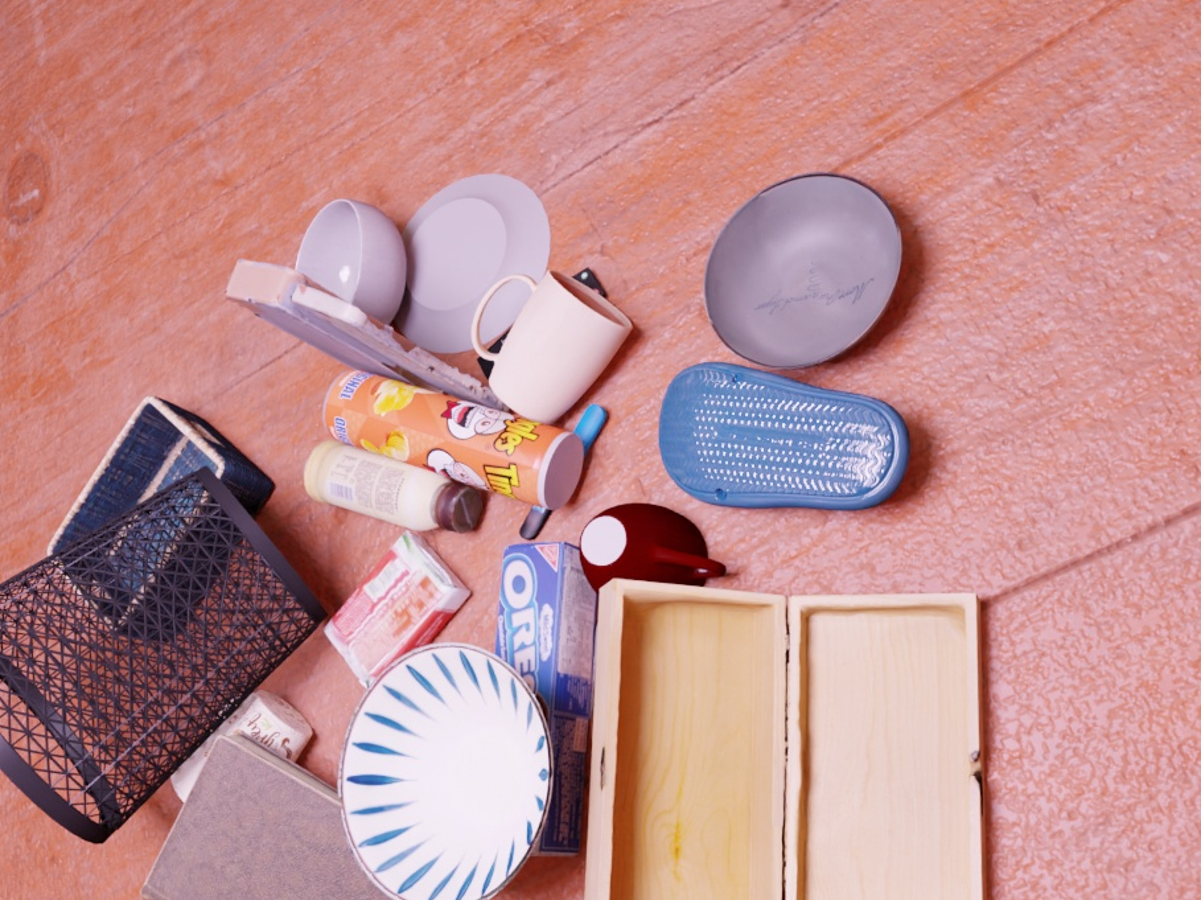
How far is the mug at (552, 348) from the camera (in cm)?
96.4
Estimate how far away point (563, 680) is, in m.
0.872
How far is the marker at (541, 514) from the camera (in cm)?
97.0
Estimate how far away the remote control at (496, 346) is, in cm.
102.1
